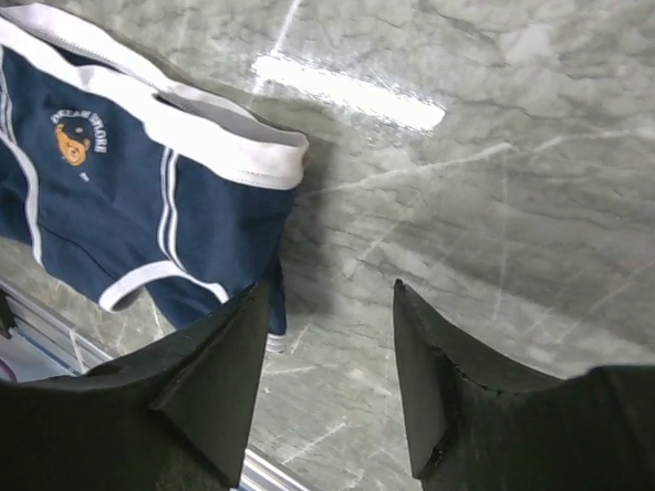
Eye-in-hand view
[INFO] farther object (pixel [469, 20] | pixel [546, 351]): pixel [546, 351]
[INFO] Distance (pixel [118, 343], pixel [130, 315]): 5.0 centimetres
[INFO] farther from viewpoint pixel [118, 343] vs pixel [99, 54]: pixel [118, 343]
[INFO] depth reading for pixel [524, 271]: 14.8 centimetres
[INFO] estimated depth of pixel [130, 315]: 32.0 centimetres
